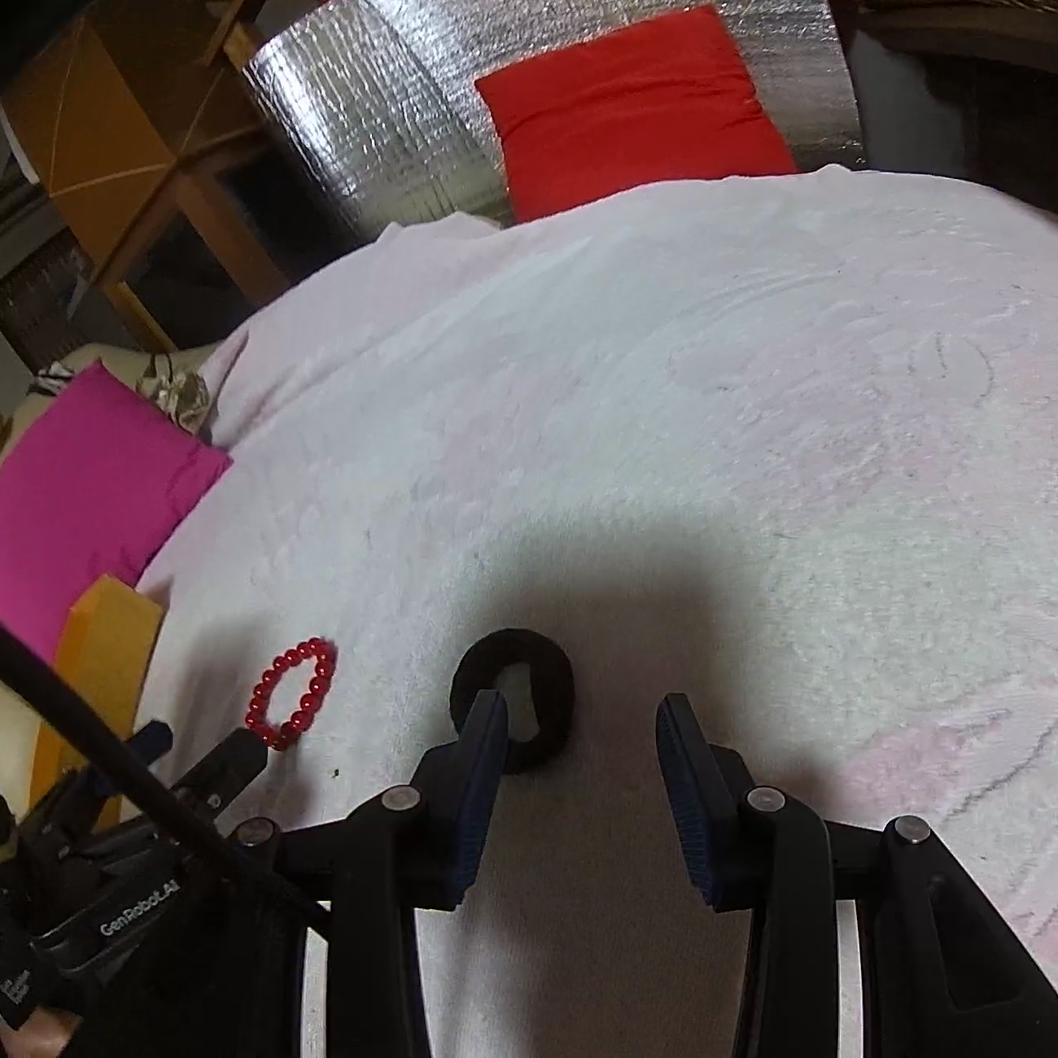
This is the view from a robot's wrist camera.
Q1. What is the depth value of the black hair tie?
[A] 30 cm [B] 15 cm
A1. [B]

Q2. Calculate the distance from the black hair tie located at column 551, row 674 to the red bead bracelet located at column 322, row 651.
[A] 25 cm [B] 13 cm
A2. [B]

